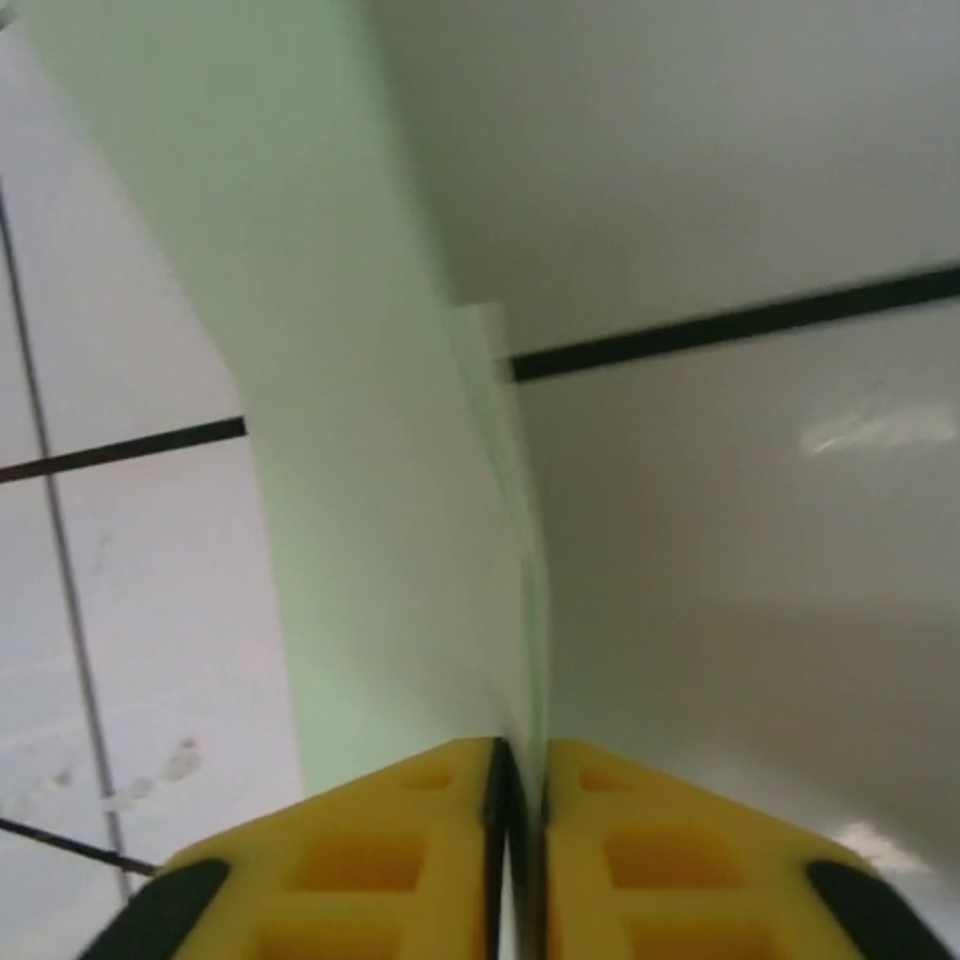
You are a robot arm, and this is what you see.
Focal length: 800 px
> aim check on the creased pale green paper seen at x=239, y=119, tolerance 40 mm
Write 1 for yes and 0 for no.
0
> how far forward along the gripper's pointing direction is the creased pale green paper seen at x=239, y=119 relative to the finger tips
In mm, please. Leave out the unit.
85
